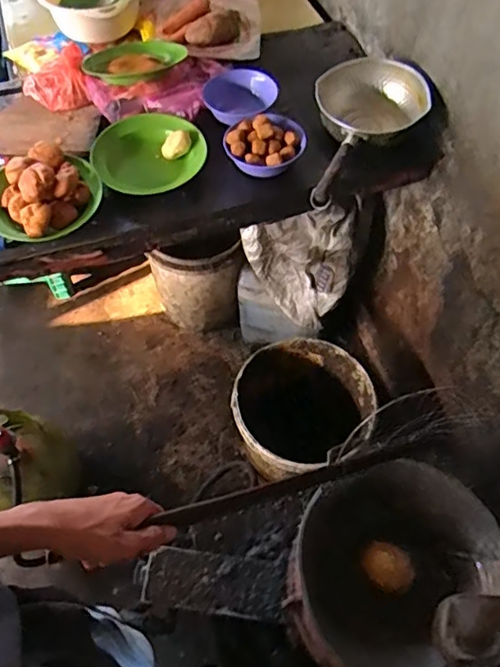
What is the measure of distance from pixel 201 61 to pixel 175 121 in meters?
0.25

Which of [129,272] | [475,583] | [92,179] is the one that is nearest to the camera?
[475,583]

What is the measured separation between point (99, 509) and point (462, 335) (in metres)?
0.90

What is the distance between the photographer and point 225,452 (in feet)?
5.14

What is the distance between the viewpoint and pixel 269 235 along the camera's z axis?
1.40 meters

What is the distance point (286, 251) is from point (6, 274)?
69.9 centimetres

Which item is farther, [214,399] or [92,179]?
[214,399]

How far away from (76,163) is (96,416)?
82.8 centimetres

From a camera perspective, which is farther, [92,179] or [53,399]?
[53,399]

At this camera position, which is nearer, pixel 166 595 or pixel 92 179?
pixel 166 595

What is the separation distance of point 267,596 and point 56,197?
2.462ft

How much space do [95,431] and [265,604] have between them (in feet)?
2.99

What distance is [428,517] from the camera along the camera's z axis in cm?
81.7

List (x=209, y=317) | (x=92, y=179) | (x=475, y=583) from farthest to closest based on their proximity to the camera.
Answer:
(x=209, y=317) > (x=92, y=179) > (x=475, y=583)

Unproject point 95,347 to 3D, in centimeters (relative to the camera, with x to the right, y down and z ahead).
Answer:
(-49.3, 4.4, 173.7)

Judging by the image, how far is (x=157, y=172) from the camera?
3.499 ft

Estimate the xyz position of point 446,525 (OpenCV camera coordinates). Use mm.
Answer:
(278, 273, 808)

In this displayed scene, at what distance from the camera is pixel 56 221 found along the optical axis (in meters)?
0.98

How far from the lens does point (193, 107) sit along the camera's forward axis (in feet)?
3.65

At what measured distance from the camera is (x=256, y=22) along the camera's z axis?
131.6cm

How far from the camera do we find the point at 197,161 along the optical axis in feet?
3.50

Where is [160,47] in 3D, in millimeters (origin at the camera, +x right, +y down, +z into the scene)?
(-196, -619, 1199)

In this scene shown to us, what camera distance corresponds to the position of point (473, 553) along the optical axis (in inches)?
31.01
